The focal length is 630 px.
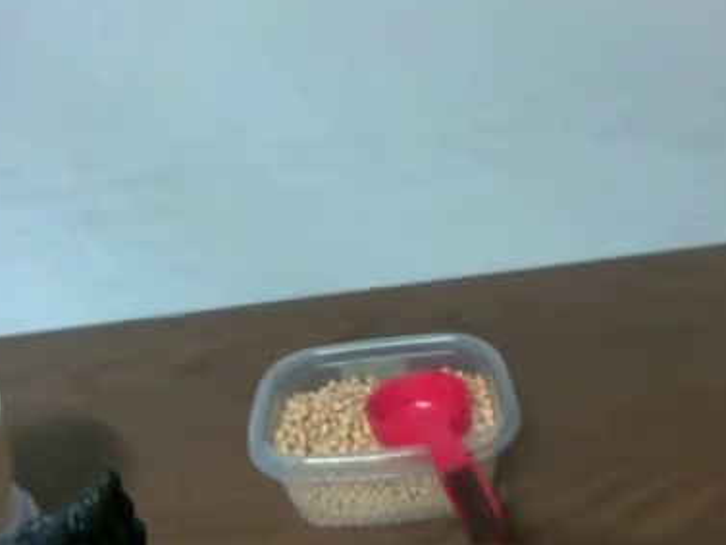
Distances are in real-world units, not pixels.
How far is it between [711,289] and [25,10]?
658 mm

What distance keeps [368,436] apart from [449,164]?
313mm

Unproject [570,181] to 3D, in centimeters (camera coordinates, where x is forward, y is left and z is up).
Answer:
(62.3, -21.3, 9.3)

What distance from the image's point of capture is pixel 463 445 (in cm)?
32.6

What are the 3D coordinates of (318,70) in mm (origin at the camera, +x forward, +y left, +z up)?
(571, 38, 181)

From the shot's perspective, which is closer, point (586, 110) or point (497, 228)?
point (586, 110)

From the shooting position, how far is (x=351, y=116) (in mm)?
588

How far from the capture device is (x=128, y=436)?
496 millimetres

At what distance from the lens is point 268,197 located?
619mm

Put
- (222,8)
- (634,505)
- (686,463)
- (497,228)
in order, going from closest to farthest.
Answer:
1. (634,505)
2. (686,463)
3. (222,8)
4. (497,228)

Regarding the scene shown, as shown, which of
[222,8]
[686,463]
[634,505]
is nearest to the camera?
[634,505]

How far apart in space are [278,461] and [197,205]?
34.0 cm

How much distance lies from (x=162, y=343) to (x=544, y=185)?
1.329 ft

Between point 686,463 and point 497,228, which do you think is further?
point 497,228

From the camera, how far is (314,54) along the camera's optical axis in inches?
22.26

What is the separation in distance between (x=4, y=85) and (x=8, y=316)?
231 mm

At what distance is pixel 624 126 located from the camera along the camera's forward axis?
600 millimetres

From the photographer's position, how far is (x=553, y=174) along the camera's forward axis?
0.619 m

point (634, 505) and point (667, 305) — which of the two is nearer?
point (634, 505)

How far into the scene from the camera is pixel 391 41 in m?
0.562

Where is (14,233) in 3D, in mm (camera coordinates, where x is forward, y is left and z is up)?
(626, 328, 36)

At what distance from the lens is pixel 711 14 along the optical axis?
0.560 m

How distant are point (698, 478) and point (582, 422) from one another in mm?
87
